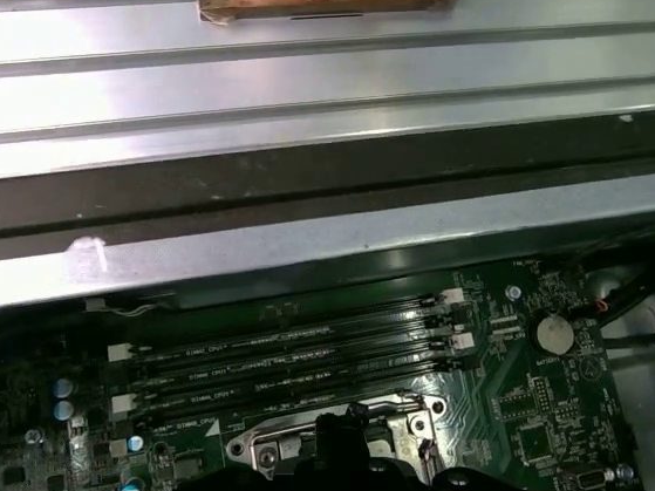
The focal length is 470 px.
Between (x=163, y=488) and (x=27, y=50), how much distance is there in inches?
8.98

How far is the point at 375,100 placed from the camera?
0.272 m

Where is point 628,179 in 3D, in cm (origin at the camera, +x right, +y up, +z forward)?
(5.4, 1.2, 8.5)

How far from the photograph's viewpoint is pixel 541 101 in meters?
0.294

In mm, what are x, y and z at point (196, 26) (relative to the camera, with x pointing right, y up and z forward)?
(-75, 125, 262)

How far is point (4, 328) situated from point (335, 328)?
13.3cm

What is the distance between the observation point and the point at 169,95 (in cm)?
24.8

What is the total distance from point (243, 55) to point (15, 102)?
121mm

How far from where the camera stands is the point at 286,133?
25.7 cm

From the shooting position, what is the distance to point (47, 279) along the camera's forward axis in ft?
0.211

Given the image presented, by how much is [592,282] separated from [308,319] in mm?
166

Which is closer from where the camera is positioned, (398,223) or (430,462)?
(398,223)

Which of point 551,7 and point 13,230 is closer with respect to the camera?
point 13,230

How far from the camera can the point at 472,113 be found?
0.928 feet

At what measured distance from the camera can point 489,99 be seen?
28.7 cm

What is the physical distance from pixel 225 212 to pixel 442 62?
0.255m

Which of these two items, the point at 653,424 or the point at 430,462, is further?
the point at 653,424

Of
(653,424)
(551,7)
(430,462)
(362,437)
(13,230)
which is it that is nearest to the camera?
(13,230)

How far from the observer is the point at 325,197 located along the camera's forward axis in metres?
0.075

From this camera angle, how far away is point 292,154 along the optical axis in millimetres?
74

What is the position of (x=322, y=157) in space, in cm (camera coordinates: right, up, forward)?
(-0.1, 1.4, 7.4)

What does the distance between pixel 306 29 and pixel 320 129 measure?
0.065 metres

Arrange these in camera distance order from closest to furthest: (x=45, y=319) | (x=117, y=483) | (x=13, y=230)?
(x=13, y=230), (x=45, y=319), (x=117, y=483)
